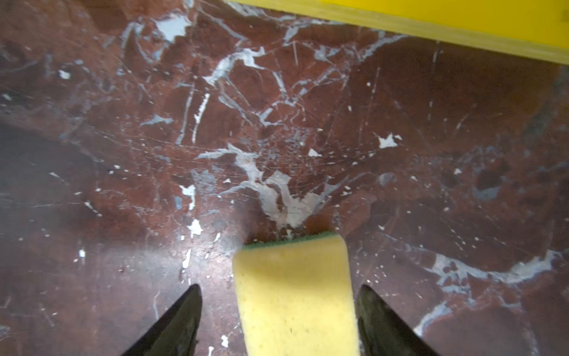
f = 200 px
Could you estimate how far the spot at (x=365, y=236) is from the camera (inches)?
5.5

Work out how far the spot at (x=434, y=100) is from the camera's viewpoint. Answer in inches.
5.2

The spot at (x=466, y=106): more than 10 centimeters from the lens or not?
yes

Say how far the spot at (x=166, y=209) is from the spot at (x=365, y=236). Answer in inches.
5.5

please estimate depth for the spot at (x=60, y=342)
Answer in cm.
14.8

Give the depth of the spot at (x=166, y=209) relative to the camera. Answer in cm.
13.9

